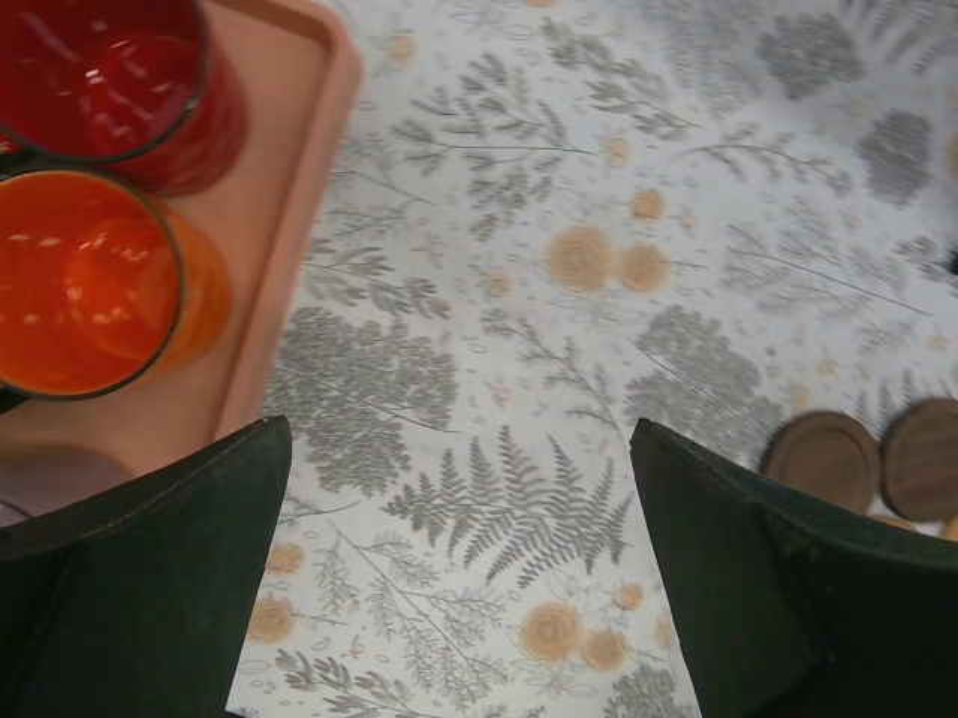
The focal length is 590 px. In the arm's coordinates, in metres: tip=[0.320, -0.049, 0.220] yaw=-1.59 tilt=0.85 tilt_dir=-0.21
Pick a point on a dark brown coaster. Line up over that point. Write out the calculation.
Dark brown coaster: pixel (824, 455)
Going straight down, the gripper lands at: (393, 378)
Offset right in the image ≈ 0.285 m
Offset up in the image ≈ -0.055 m
Image right, in the arm's axes = (cos(yaw), sin(yaw)) = (cos(-1.59), sin(-1.59)) = (-0.019, -1.000)
Image up, in the arm's axes = (-sin(yaw), cos(yaw)) = (1.000, -0.019)
Move = offset right · image right + offset up · image up = 0.285 · (-0.019, -1.000) + (-0.055) · (1.000, -0.019) = (-0.060, -0.284) m
New position = tip + move = (0.320, -0.049) + (-0.060, -0.284) = (0.260, -0.333) m
Distance to move = √((-0.060)² + (-0.284)²) = 0.290 m
Lined up before moving (within 0.02 m)? 0.290 ≥ 0.02, so no
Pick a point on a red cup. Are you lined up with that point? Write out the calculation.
Red cup: pixel (121, 86)
Going straight down, the gripper lands at: (393, 378)
Offset right in the image ≈ -0.136 m
Offset up in the image ≈ 0.148 m
Image right, in the arm's axes = (cos(yaw), sin(yaw)) = (cos(-1.59), sin(-1.59)) = (-0.019, -1.000)
Image up, in the arm's axes = (-sin(yaw), cos(yaw)) = (1.000, -0.019)
Move = offset right · image right + offset up · image up = -0.136 · (-0.019, -1.000) + 0.148 · (1.000, -0.019) = (0.151, 0.133) m
New position = tip + move = (0.320, -0.049) + (0.151, 0.133) = (0.471, 0.084) m
Distance to move = √(0.151² + 0.133²) = 0.201 m
Lined up (within 0.02 m)? 0.201 ≥ 0.02, so no
